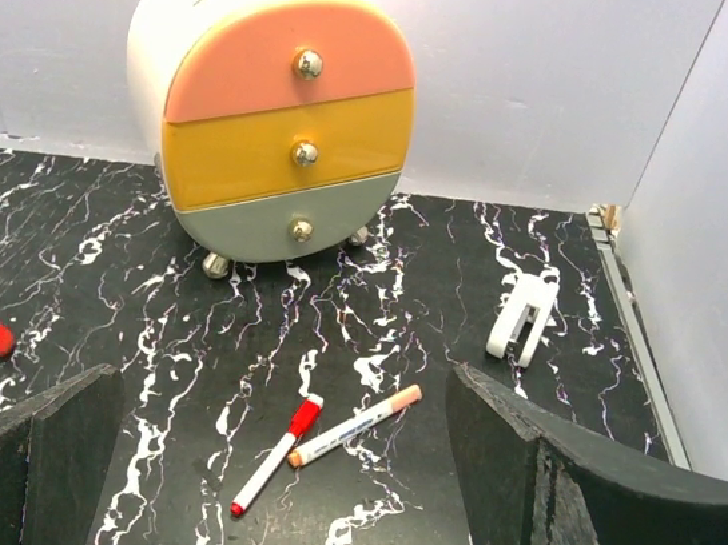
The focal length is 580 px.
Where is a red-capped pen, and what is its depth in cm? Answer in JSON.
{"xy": [303, 420], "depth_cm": 44.1}
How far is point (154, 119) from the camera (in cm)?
45.1
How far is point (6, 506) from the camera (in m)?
0.091
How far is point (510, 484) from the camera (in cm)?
10.2
